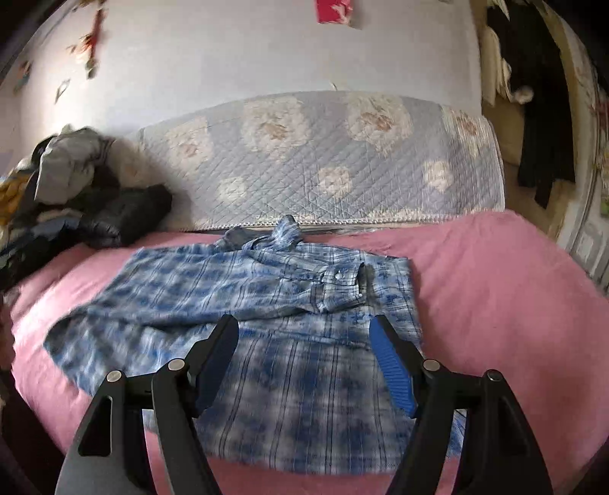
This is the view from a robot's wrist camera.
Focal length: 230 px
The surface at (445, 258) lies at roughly 37 cm from the camera.
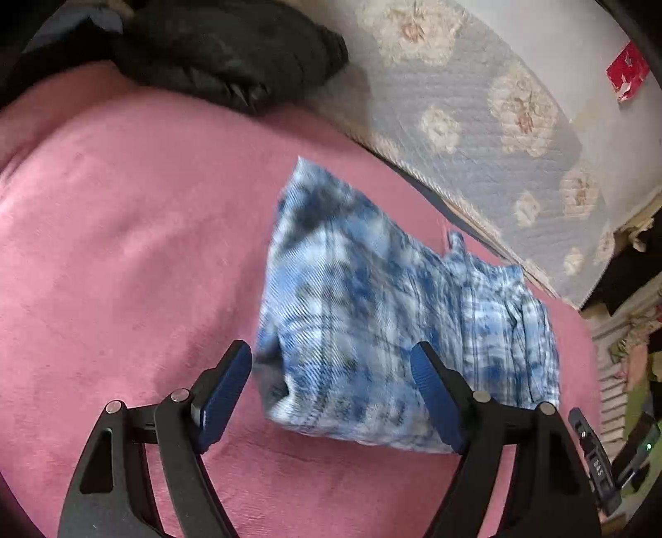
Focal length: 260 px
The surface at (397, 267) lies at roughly 20 cm from the camera.
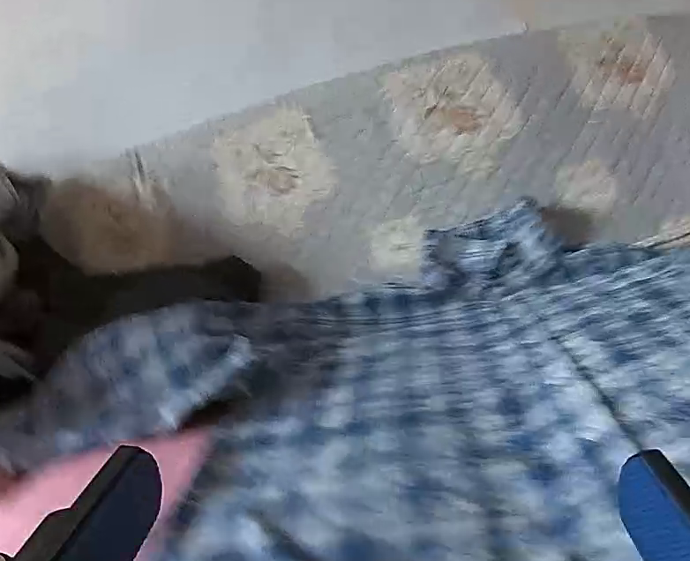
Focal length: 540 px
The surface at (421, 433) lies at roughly 42 cm from the camera.
